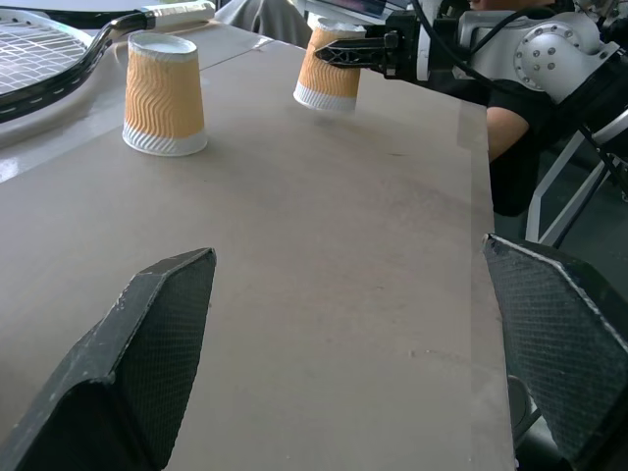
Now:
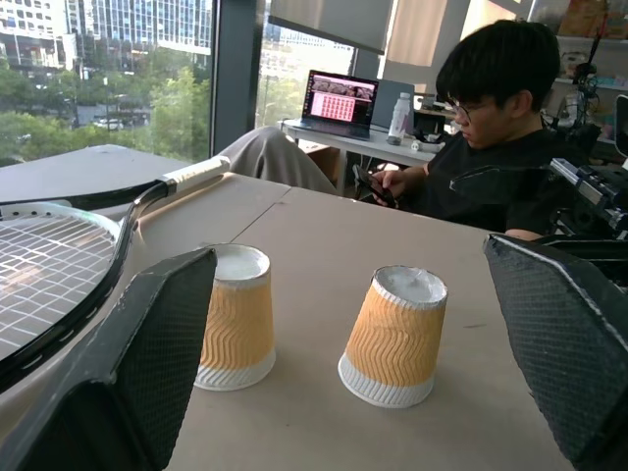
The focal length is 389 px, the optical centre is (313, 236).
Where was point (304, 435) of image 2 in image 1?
[211, 186]
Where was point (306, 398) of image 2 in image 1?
[222, 169]
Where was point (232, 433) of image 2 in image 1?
[155, 176]
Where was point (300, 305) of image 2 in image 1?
[243, 118]
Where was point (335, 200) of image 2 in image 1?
hidden
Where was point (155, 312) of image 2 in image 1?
on the gripper
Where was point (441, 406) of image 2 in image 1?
[330, 189]
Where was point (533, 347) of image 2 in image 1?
on the gripper
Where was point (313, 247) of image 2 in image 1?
[273, 85]
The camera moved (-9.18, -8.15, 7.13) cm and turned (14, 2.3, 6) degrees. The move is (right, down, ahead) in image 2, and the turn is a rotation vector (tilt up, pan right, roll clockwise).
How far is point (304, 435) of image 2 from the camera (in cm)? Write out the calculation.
Same point in image 1: (211, 186)
Lens distortion: small
With the camera's turn undone = (211, 186) rotated by (-14, -2.3, -6) degrees = (194, 293)
Shift in y = 293 - 435 = -142 px
Pixels from centre = 293 - 236 = 57 px
Depth = (focal length * move down - pixels from centre * move ahead) / shift = (389 * (-8.15) - 57 * 7.13) / (-142) = (-3170.35 - 406.41) / (-142) = -3576.76 / (-142) = 25.2 cm
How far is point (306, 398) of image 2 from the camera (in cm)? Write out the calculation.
Same point in image 1: (222, 169)
Lens distortion: small
With the camera's turn undone = (222, 169) rotated by (-14, -2.3, -6) degrees = (205, 275)
Shift in y = 275 - 398 = -123 px
Pixels from centre = 275 - 236 = 39 px
Depth = (focal length * move down - pixels from centre * move ahead) / shift = (389 * (-8.15) - 39 * 7.13) / (-123) = (-3170.35 - 278.07) / (-123) = -3448.42 / (-123) = 28.0 cm
